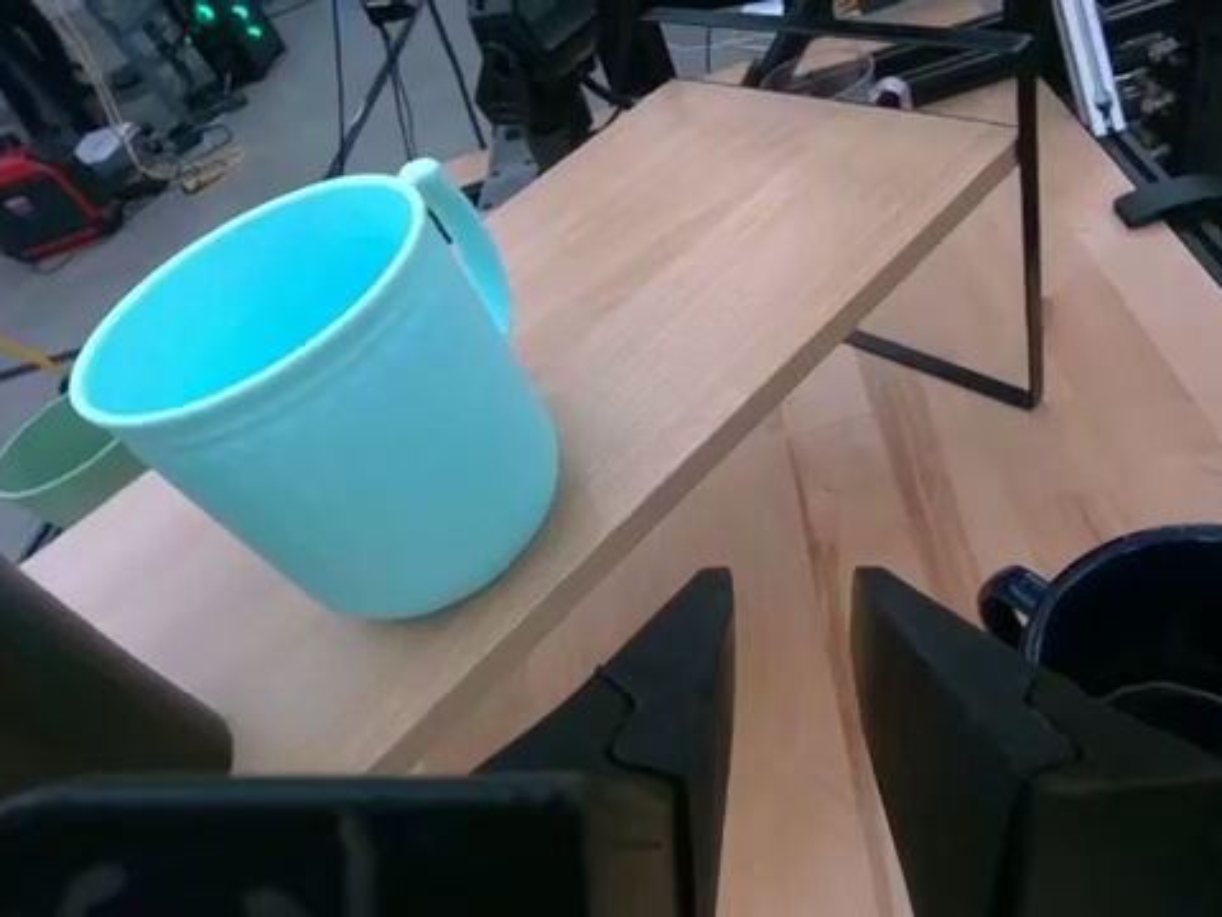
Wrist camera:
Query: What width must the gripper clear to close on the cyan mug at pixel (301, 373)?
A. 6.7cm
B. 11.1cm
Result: B. 11.1cm
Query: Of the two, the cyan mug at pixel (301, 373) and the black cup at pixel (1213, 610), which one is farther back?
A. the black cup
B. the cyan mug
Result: A. the black cup
